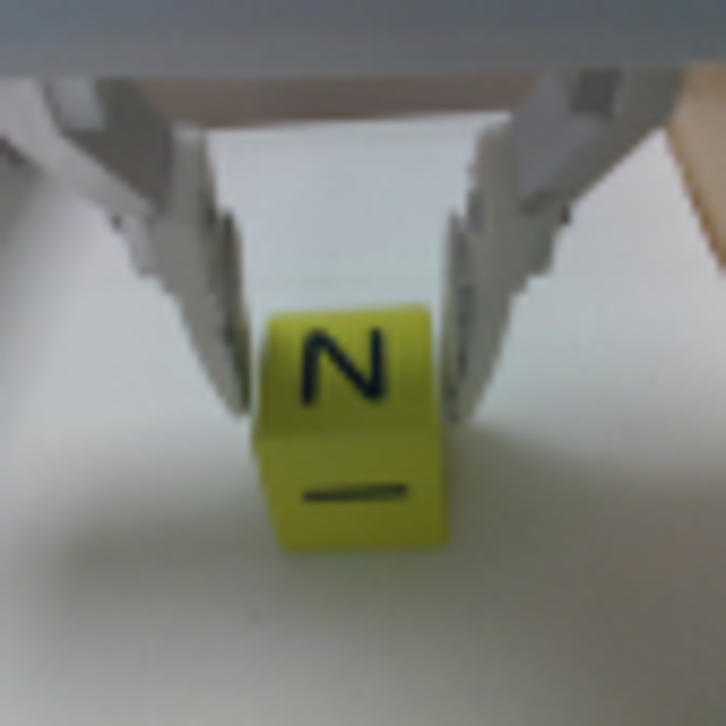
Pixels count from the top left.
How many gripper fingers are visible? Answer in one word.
Two
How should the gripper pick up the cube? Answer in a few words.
Grip its opposite sides gently.
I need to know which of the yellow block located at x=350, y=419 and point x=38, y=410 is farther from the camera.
point x=38, y=410
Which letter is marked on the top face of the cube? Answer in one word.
N
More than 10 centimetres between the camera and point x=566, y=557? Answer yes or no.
yes
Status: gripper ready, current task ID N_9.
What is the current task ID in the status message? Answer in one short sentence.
The current task ID is N_9.
